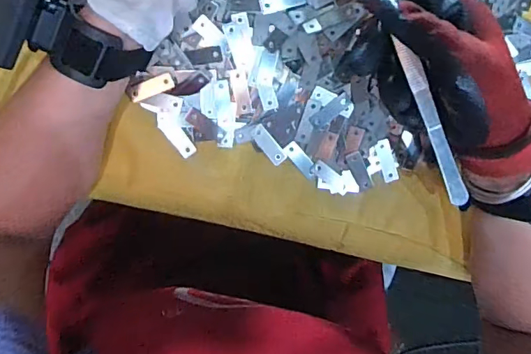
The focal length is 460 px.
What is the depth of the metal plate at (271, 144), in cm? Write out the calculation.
Opposite edges: (254, 128), (283, 162)
Real size ≈ 3.5 cm
Size in the image = √((283 - 254)² + (162 - 128)²) = 45 px
Distance = focal length × real size / size in the image = 460 × 3.5 / 45 = 35.8 cm
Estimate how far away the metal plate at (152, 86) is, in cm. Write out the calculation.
Opposite edges: (130, 96), (173, 79)
Real size ≈ 3.5 cm
Size in the image = √((173 - 130)² + (96 - 79)²) = 46 px
Distance = focal length × real size / size in the image = 460 × 3.5 / 46 = 35.0 cm
